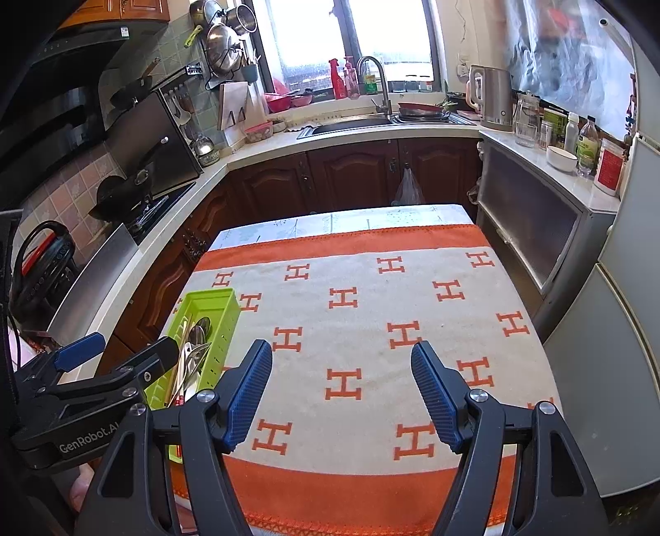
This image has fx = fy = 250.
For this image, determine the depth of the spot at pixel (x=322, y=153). 36.2 inches
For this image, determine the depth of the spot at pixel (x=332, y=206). 42.8 inches
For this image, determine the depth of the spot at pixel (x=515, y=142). 26.0 inches
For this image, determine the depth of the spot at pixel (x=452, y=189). 39.6 inches
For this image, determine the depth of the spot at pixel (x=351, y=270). 18.2 inches
